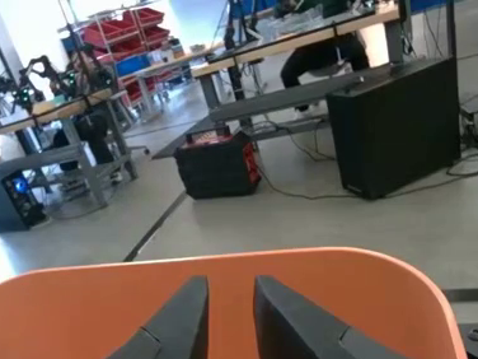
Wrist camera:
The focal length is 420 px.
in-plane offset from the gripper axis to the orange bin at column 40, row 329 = left 124mm and down 113mm
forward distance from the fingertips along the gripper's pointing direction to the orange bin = 153mm
